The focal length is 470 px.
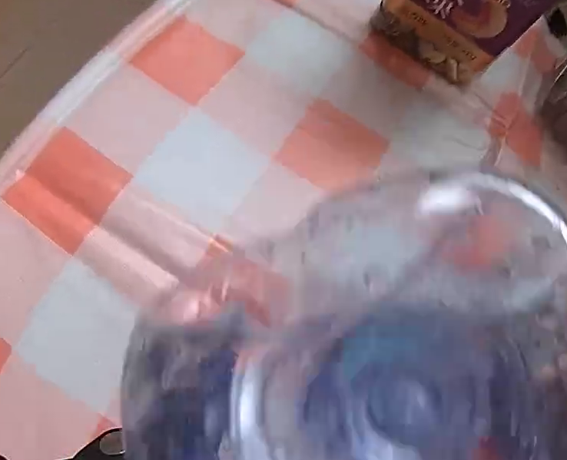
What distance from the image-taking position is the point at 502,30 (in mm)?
269

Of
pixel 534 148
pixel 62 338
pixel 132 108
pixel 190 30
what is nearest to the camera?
pixel 62 338

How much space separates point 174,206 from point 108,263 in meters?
0.05

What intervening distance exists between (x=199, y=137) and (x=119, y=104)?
0.06 meters

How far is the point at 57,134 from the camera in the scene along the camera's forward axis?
9.85 inches

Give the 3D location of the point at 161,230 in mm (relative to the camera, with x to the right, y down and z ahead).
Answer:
(-65, 0, 246)

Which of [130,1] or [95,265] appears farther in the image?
[130,1]

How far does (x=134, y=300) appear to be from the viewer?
0.754 ft

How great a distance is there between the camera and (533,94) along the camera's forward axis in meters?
0.35

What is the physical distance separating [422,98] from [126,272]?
229 mm

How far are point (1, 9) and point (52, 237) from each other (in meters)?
0.58

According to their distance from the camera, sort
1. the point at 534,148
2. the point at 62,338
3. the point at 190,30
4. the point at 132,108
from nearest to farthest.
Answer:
1. the point at 62,338
2. the point at 132,108
3. the point at 190,30
4. the point at 534,148

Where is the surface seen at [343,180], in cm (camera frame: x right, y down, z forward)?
(3.6, -3.0, 28.0)

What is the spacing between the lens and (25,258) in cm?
22.3

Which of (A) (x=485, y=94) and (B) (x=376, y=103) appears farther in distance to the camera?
(A) (x=485, y=94)

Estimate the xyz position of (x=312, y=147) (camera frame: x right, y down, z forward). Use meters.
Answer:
(0.017, -0.050, 0.284)

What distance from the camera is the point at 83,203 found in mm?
241

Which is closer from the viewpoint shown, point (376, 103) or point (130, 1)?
point (376, 103)

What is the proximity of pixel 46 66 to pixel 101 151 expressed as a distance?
42.8cm

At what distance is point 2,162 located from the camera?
0.24m

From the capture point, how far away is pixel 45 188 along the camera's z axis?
0.24 metres

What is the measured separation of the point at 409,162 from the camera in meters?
0.29

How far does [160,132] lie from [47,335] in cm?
12.9
